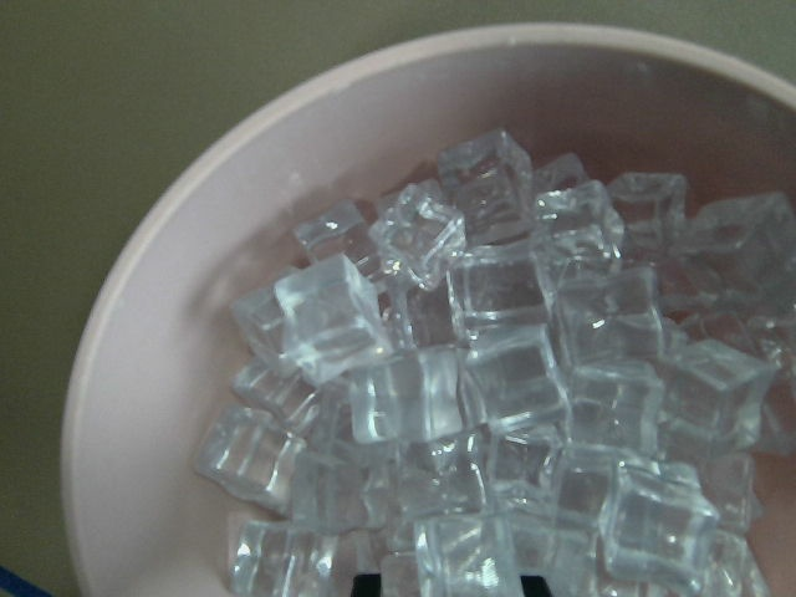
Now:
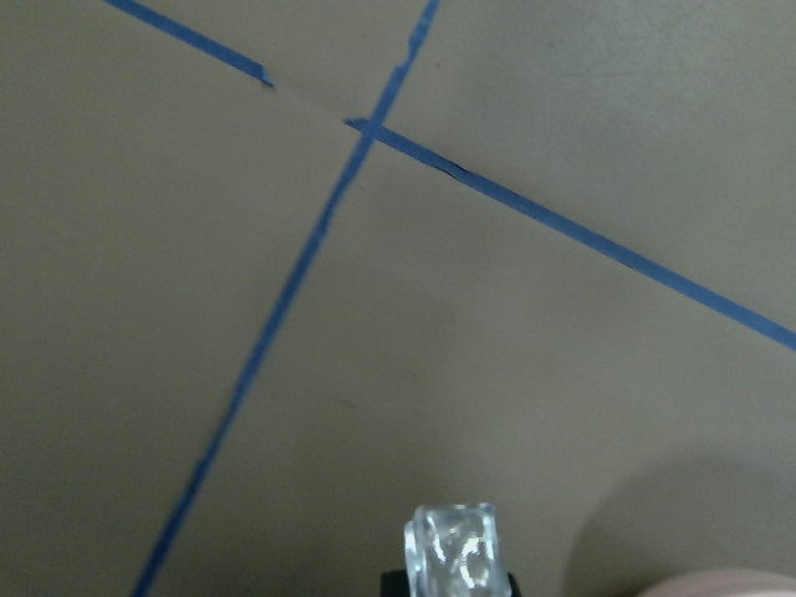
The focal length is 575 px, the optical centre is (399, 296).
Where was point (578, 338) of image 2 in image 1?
out of view
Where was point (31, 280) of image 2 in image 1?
out of view
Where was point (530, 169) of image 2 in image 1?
out of view
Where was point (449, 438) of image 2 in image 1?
out of view
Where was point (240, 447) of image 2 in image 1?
out of view
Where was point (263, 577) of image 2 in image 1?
out of view
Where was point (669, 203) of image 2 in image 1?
out of view
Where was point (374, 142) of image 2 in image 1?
out of view
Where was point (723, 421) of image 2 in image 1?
out of view
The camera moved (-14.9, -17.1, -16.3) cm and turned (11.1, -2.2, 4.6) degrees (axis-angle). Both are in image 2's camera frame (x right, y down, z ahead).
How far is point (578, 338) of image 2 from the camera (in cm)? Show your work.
Same point in image 1: out of view, so can't triangulate
Depth by eye ≈ 37.7 cm
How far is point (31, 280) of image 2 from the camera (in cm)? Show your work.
Same point in image 1: out of view, so can't triangulate
Depth by eye ≈ 40.7 cm
